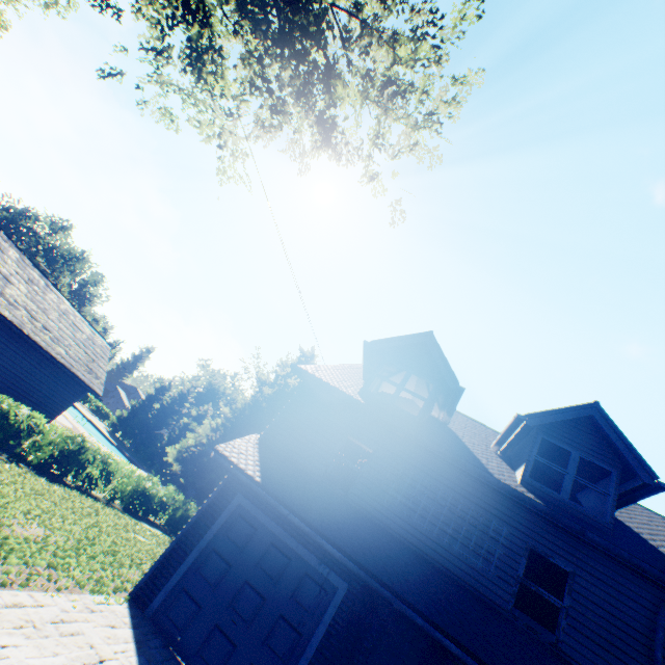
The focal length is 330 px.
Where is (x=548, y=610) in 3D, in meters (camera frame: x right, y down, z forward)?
(7.98, 10.29, 12.31)

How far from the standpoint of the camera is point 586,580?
7.28 m

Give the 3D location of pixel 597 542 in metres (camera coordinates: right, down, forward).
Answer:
(5.89, 4.67, 7.38)

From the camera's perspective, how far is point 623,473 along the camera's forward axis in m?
8.92

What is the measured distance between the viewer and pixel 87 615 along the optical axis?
231 inches

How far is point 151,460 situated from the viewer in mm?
48531

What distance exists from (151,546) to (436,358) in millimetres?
12688

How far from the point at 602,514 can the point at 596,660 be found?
325 centimetres

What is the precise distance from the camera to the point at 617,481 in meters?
8.67

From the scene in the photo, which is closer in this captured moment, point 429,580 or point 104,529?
point 429,580

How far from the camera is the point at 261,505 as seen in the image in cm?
866

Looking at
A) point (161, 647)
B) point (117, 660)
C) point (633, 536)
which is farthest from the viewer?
point (633, 536)

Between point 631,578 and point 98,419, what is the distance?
65.3 m

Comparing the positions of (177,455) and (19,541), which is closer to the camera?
(19,541)

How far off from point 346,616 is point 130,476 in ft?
50.9

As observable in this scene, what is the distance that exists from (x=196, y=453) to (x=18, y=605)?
3562cm

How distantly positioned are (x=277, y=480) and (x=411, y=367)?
18.6 feet

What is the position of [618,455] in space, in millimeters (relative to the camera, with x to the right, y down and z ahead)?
(7722, 3321, 8969)

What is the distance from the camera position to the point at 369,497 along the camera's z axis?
8625 mm

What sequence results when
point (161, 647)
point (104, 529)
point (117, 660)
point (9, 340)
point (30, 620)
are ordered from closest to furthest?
point (30, 620) < point (117, 660) < point (161, 647) < point (104, 529) < point (9, 340)

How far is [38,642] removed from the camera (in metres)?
4.55

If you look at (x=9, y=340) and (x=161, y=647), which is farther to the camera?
(x=9, y=340)

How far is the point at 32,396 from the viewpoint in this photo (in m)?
15.3
